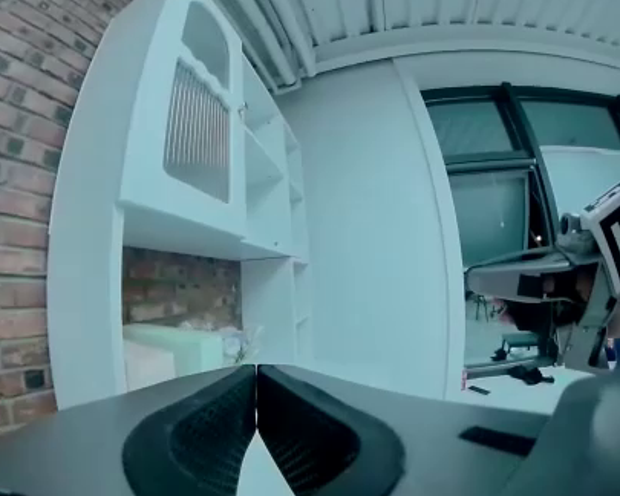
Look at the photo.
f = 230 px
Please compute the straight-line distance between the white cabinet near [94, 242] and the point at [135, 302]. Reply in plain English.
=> I get 0.38 m.
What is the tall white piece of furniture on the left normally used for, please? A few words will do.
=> Storing and displaying things
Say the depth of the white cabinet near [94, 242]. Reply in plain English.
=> Close to 0.20 m.
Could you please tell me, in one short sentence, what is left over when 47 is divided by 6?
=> The remainder is 5.
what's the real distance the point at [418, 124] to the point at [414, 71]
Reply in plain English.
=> About 0.58 m, straight-line.
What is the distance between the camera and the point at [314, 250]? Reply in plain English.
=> 1.42 m.
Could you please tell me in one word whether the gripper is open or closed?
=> Closed
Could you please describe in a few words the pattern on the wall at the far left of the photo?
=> Rows of bricks
